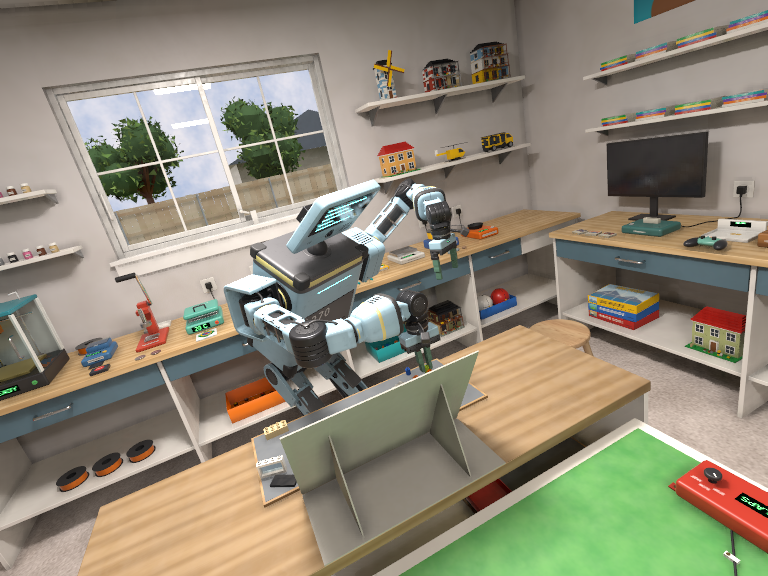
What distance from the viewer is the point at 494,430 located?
0.973 m

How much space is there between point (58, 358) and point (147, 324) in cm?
45.1

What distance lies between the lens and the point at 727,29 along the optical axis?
1.743 meters

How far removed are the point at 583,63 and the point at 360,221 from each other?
1748mm

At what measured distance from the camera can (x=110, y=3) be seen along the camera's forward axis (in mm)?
1996

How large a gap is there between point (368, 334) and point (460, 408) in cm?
31.9

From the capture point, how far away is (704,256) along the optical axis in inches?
67.59

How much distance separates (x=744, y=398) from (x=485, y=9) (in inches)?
110.14

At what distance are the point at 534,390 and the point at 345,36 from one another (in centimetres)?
238.9

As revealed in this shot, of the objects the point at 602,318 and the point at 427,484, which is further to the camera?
the point at 602,318

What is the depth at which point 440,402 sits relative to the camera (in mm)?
874

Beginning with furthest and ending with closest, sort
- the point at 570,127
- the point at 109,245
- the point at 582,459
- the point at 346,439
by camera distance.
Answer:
the point at 570,127, the point at 109,245, the point at 582,459, the point at 346,439

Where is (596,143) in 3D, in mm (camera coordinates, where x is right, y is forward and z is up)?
(1405, 2637, 955)

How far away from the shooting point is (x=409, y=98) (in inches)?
97.28

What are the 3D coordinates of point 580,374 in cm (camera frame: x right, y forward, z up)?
(54.6, 110.8, -24.0)

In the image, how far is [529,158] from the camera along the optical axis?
320.5 centimetres

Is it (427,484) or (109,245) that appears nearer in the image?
(427,484)

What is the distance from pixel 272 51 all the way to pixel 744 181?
260.4 centimetres

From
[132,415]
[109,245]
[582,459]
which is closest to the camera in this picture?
[582,459]

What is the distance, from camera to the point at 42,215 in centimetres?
207.1

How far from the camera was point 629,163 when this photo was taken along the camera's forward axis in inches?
91.39

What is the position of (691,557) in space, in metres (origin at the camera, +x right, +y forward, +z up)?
(0.536, 0.695, -0.470)

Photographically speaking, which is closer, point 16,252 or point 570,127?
point 16,252
